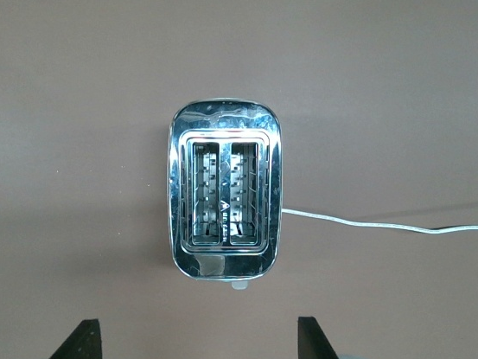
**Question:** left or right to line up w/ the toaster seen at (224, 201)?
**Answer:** right

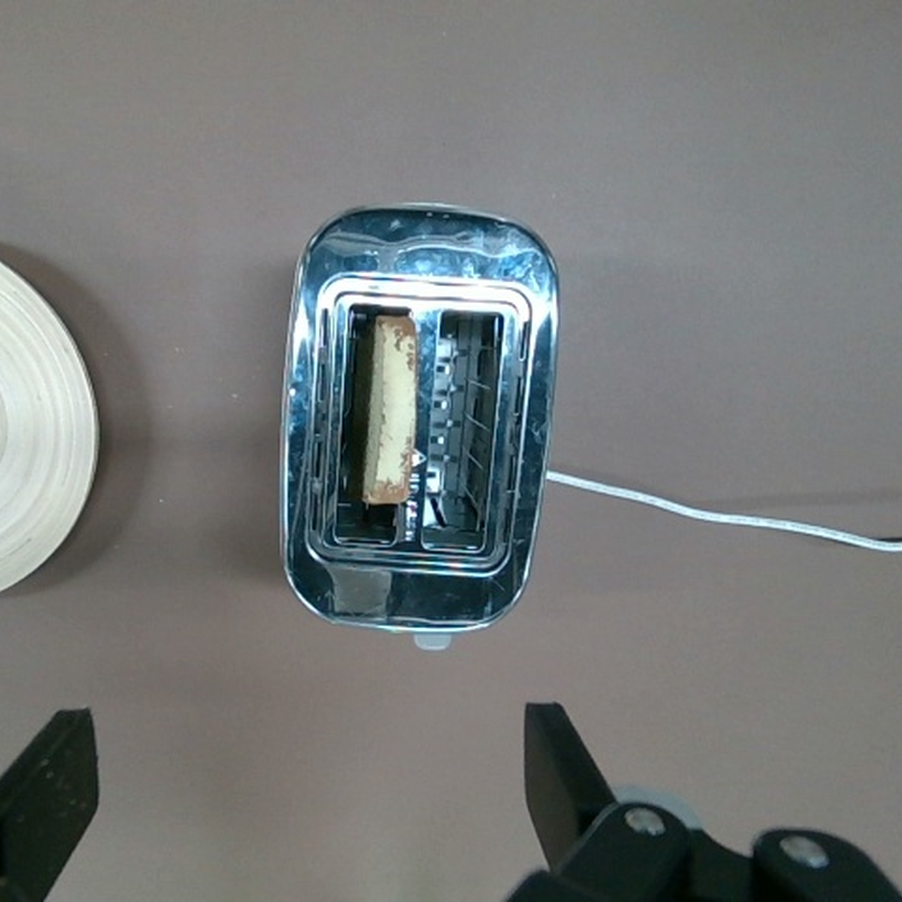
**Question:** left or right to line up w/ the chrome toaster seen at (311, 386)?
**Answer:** left

